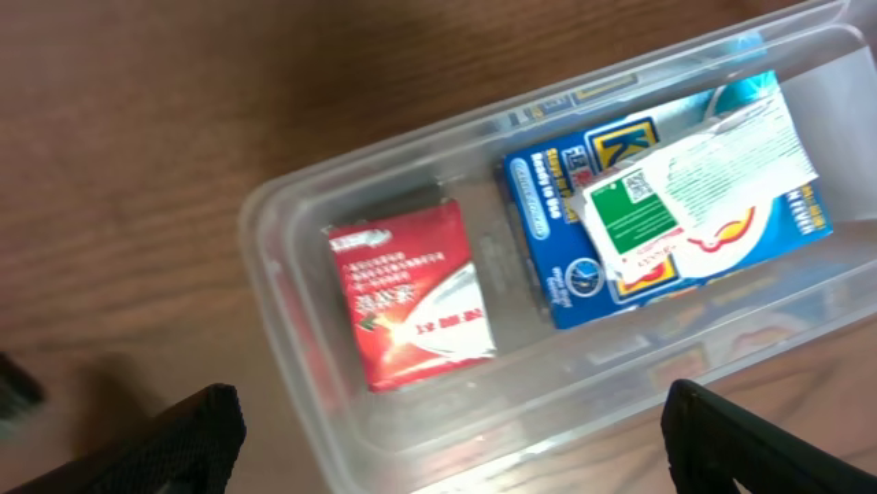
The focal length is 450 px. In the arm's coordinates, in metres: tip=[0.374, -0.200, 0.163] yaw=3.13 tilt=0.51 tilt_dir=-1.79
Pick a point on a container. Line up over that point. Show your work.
Container: at (430, 437)
Going straight down, the gripper lands at: (410, 325)
Gap right in the image ≈ 0.015 m
Gap up in the image ≈ -0.072 m
Image right, in the arm's axes = (cos(yaw), sin(yaw)) = (cos(3.13), sin(3.13)) = (-1.000, 0.012)
Image up, in the arm's axes = (-sin(yaw), cos(yaw)) = (-0.012, -1.000)
Move = gap right × image right + gap up × image up = 0.015 × (-1.000, 0.012) + (-0.072) × (-0.012, -1.000) = (-0.014, 0.072) m
Target = tip + move = (0.374, -0.200) + (-0.014, 0.072) = (0.360, -0.128) m
Length of the move = √((-0.014)² + 0.072²) = 0.073 m
Lined up already (within 0.02 m)? 0.073 ≥ 0.02, so no
